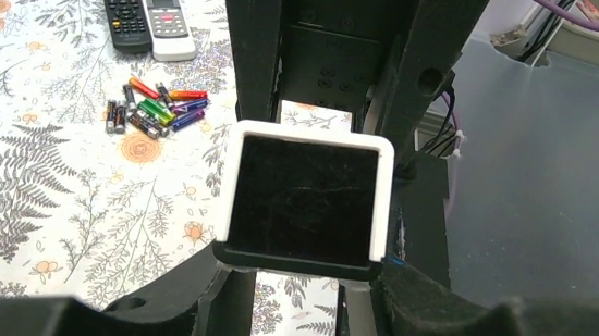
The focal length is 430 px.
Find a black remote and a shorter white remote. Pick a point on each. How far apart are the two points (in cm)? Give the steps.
Black remote: pixel (131, 35), depth ≈ 52.7 cm
Shorter white remote: pixel (172, 38), depth ≈ 55.2 cm
Offset across the image ≈ 4.4 cm
Depth offset = 55.2 − 52.7 = 2.5 cm
Straight-line distance = √(offset across the image² + depth offset²) = √(4.4² + 2.5²) = 5.1 cm
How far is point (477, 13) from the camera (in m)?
0.131
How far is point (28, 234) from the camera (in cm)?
38.5
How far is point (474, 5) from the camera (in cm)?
12.9
